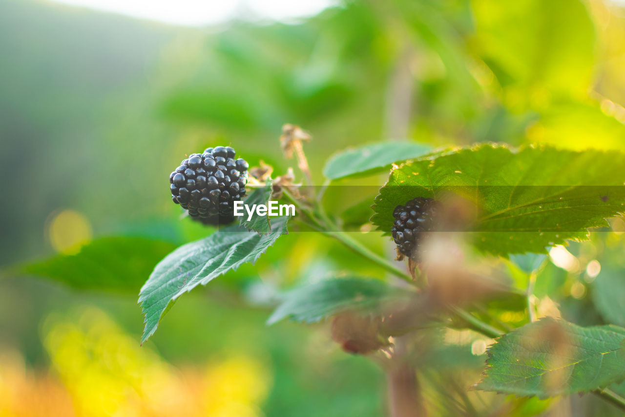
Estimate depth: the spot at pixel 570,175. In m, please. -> 0.085 m.
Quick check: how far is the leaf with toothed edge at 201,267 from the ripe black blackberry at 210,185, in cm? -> 2.0 cm.
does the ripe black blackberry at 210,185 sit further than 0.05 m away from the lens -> Yes.
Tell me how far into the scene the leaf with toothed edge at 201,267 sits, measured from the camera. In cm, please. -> 10.2 cm.
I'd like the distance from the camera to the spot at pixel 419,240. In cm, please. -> 9.5 cm.
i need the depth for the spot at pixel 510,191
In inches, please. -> 3.7 in.
